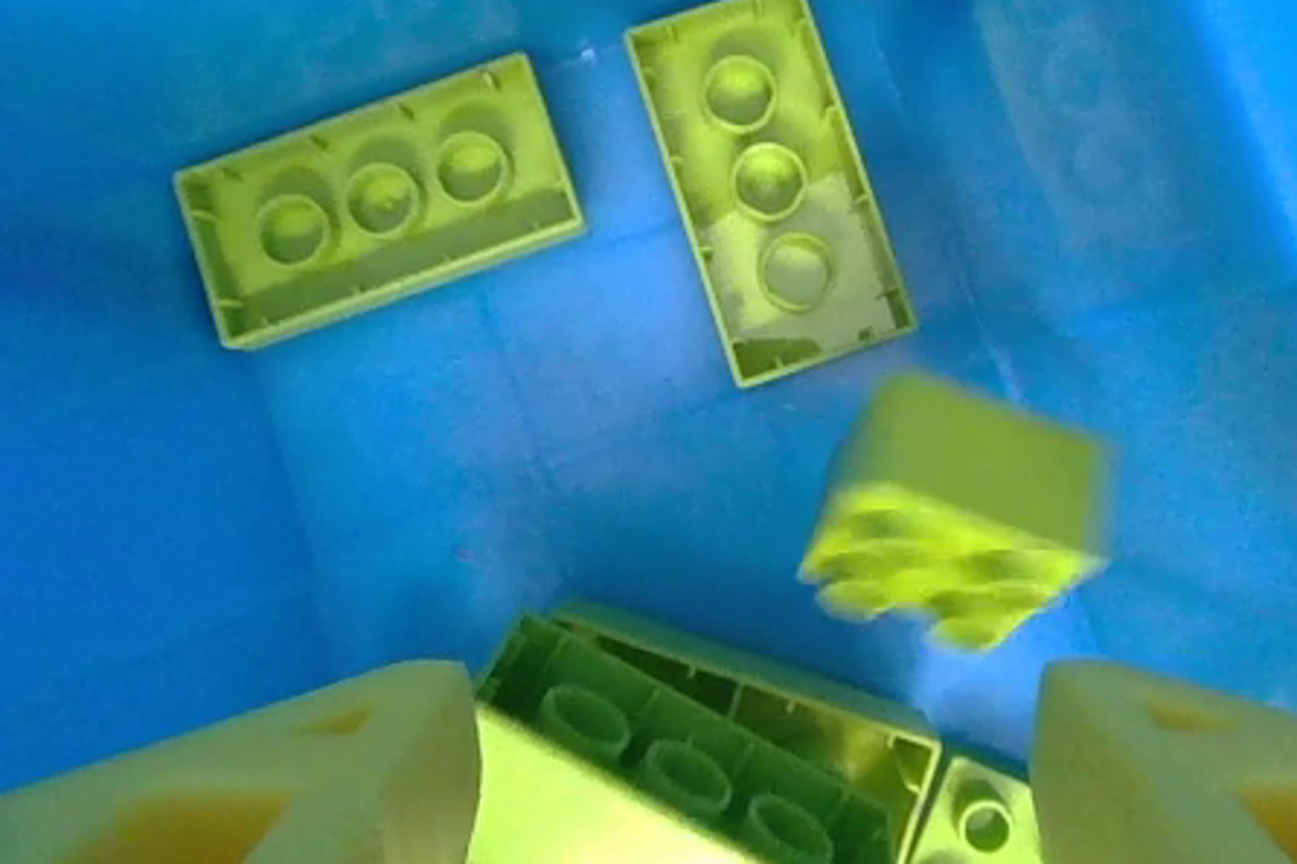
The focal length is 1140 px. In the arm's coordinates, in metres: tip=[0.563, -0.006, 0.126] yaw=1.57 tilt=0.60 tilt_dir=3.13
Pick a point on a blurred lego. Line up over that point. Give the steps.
Blurred lego: at (958, 510)
Spot straight below the gripper: (748, 579)
Gap right in the picture: about 0.026 m
Gap up in the picture: about 0.014 m
Picture right, in the arm's axes = (cos(yaw), sin(yaw)) = (cos(1.57), sin(1.57)) = (0.001, 1.000)
Picture up, in the arm's axes = (-sin(yaw), cos(yaw)) = (-1.000, 0.001)
Move = gap right * picture right + gap up * picture up = 0.026 * (0.001, 1.000) + 0.014 * (-1.000, 0.001) = (-0.014, 0.026) m
Goal = tip + move = (0.563, -0.006) + (-0.014, 0.026) = (0.549, 0.020) m
Distance to move = sqrt((-0.014)^2 + 0.026^2) = 0.030 m
Lined up to begin with (within 0.02 m)? 0.030 >= 0.02, so no
